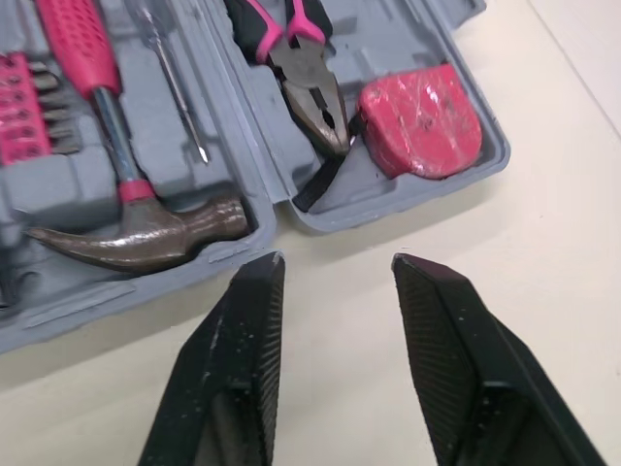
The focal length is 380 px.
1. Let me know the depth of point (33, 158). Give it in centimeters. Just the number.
13.5
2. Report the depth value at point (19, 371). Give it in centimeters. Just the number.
12.9
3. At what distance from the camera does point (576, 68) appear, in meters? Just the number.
0.271
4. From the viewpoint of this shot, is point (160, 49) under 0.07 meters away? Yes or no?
No.
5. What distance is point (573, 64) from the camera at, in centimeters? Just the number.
27.1
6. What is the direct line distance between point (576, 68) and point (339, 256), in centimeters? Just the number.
24.2
